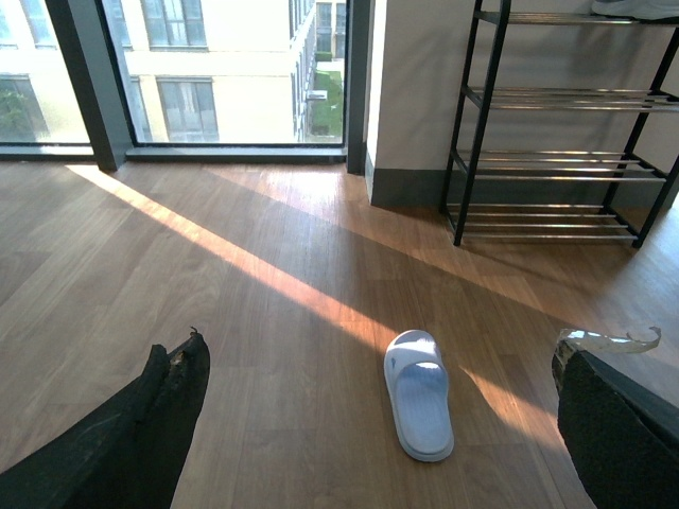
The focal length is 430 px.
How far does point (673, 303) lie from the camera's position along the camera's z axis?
89.1cm

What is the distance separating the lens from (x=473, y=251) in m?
1.051

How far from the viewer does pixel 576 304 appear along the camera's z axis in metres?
0.878

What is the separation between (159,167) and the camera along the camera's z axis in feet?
4.863

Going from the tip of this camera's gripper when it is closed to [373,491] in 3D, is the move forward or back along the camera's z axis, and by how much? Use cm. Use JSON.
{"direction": "forward", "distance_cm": 46.1}

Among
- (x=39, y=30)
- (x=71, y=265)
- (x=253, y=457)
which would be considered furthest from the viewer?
(x=39, y=30)

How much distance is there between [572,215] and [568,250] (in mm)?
188

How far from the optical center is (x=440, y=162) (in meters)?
1.184

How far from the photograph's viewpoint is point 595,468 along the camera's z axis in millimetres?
84

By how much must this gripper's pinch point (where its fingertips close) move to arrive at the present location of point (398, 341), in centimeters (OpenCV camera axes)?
(9.0, 11.5, 60.6)

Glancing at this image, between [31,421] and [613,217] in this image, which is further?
[613,217]

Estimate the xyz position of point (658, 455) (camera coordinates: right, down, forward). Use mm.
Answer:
(53, 33, 70)

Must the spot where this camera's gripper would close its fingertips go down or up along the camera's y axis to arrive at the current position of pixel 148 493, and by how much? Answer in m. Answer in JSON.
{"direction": "down", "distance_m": 0.021}

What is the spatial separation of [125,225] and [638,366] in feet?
3.949

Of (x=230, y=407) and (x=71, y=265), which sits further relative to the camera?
(x=71, y=265)

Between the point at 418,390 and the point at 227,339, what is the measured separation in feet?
1.177

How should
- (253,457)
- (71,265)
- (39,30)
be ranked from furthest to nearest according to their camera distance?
1. (39,30)
2. (71,265)
3. (253,457)

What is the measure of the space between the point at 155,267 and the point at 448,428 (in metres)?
0.722

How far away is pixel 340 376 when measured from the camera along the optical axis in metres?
0.717

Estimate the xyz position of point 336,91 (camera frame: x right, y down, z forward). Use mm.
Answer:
(-8, -598, 1497)

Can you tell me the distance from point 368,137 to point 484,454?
0.973m

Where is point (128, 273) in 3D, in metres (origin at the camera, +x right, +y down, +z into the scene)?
(-0.475, 0.028, 0.952)

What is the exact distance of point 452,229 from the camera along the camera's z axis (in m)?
1.150

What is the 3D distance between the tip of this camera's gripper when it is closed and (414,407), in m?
0.573

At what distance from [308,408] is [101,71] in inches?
51.33

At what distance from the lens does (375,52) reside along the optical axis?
3.762 feet
